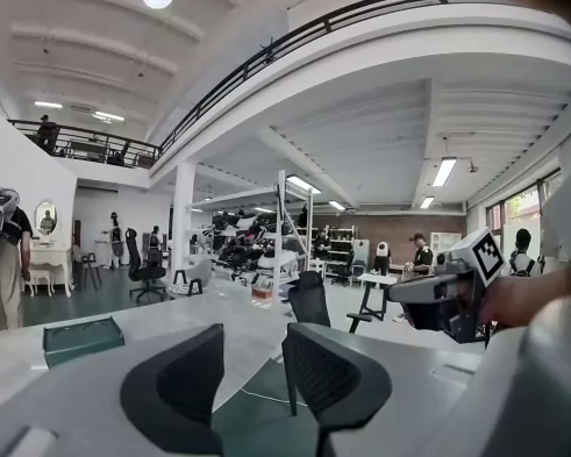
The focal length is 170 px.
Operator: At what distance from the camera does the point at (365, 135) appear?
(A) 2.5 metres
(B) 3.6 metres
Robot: A
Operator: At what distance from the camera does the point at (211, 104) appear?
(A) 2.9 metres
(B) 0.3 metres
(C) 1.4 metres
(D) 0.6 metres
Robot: A
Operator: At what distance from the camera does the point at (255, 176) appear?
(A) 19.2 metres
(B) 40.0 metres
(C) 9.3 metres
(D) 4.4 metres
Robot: D
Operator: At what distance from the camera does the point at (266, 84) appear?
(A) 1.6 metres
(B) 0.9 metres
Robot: A
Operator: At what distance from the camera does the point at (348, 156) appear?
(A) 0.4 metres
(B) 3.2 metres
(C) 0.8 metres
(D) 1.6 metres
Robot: B
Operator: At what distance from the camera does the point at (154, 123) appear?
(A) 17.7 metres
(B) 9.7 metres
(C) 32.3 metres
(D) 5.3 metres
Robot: D
